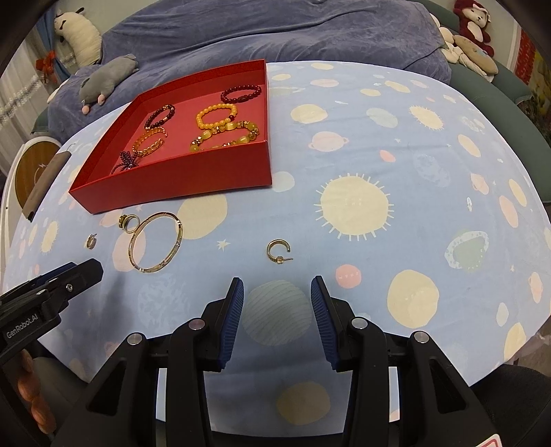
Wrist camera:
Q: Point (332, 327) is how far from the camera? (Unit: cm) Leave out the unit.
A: 7.8
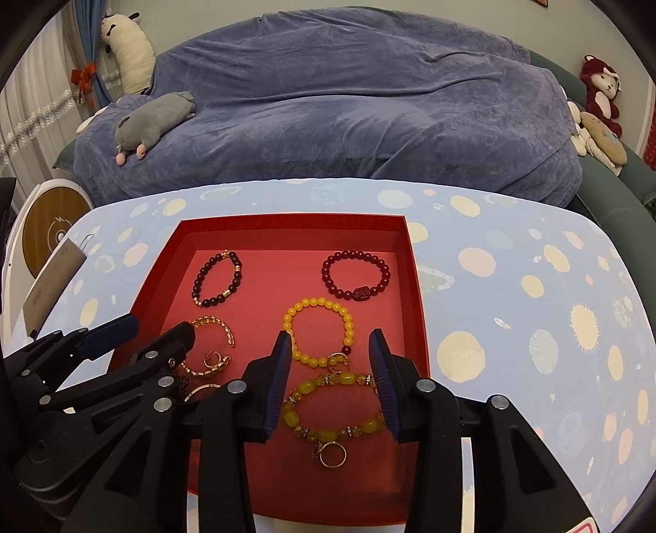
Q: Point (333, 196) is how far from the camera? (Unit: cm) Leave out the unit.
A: 33.6
